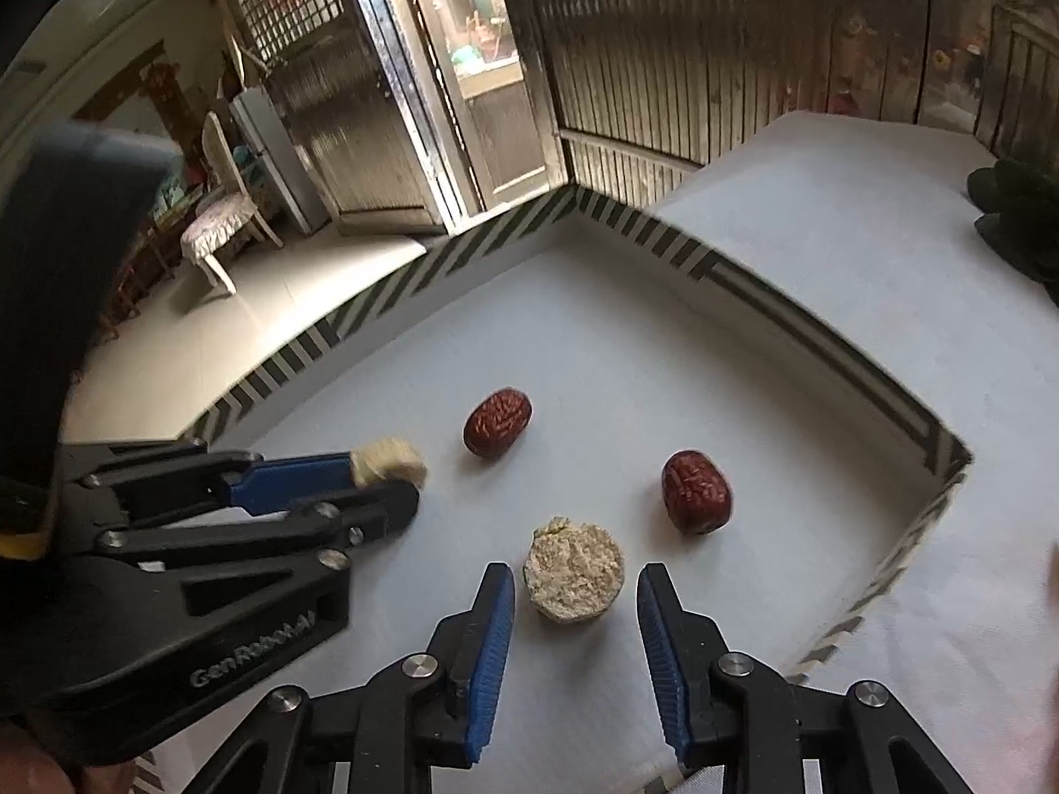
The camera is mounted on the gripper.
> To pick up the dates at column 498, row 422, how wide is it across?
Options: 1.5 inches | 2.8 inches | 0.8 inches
0.8 inches
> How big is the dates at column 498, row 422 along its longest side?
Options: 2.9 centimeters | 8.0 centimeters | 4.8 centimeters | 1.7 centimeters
2.9 centimeters
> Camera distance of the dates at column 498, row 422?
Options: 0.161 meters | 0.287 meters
0.161 meters
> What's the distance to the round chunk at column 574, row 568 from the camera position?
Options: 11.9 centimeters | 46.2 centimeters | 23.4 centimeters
11.9 centimeters
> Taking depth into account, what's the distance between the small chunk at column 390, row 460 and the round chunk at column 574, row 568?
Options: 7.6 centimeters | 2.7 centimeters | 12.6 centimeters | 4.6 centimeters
7.6 centimeters
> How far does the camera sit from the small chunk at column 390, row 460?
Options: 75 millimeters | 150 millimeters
150 millimeters
